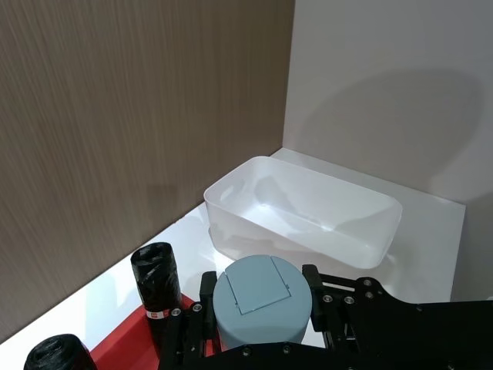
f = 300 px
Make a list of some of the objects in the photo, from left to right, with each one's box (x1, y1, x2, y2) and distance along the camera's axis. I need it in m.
red tray: [91, 295, 193, 370], 0.370 m
black plastic-wrapped roll: [131, 243, 181, 354], 0.325 m
white plastic bin: [204, 156, 402, 271], 0.681 m

